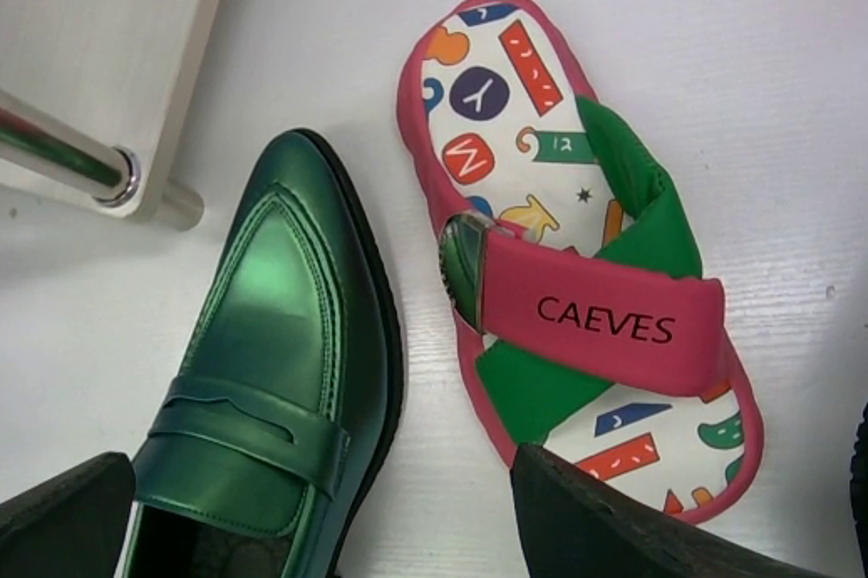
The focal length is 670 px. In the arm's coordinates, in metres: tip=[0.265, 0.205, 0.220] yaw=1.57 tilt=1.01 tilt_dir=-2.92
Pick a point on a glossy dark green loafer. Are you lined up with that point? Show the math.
Glossy dark green loafer: at (260, 459)
Going straight down, the gripper lands at: (464, 453)
Offset right in the image ≈ -0.074 m
Offset up in the image ≈ -0.002 m
Image right, in the arm's axes = (cos(yaw), sin(yaw)) = (cos(1.57), sin(1.57)) = (0.001, 1.000)
Image up, in the arm's axes = (-sin(yaw), cos(yaw)) = (-1.000, 0.001)
Move = offset right * image right + offset up * image up = -0.074 * (0.001, 1.000) + (-0.002) * (-1.000, 0.001) = (0.002, -0.074) m
Goal = tip + move = (0.265, 0.205) + (0.002, -0.074) = (0.267, 0.131) m
Length of the move = sqrt(0.002^2 + (-0.074)^2) = 0.074 m
Lined up (within 0.02 m)? 0.074 >= 0.02, so no
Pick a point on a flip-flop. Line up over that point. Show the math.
Flip-flop: at (599, 357)
Going straight down, the gripper lands at: (464, 453)
Offset right in the image ≈ 0.063 m
Offset up in the image ≈ 0.035 m
Image right, in the arm's axes = (cos(yaw), sin(yaw)) = (cos(1.57), sin(1.57)) = (0.001, 1.000)
Image up, in the arm's axes = (-sin(yaw), cos(yaw)) = (-1.000, 0.001)
Move = offset right * image right + offset up * image up = 0.063 * (0.001, 1.000) + 0.035 * (-1.000, 0.001) = (-0.035, 0.063) m
Goal = tip + move = (0.265, 0.205) + (-0.035, 0.063) = (0.230, 0.268) m
Length of the move = sqrt((-0.035)^2 + 0.063^2) = 0.072 m
Lined up to begin with (within 0.02 m)? 0.072 >= 0.02, so no
